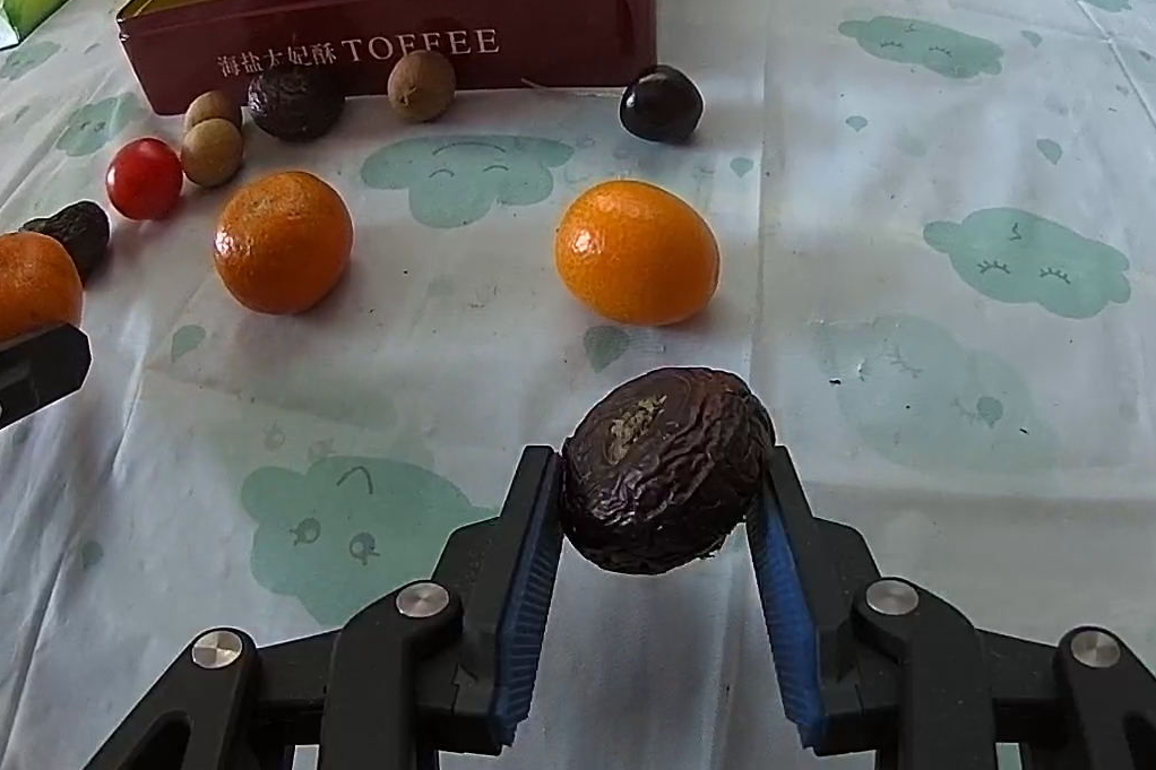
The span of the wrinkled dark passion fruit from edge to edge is 1.3in.
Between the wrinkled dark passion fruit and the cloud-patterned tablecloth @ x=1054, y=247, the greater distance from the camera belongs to the cloud-patterned tablecloth.
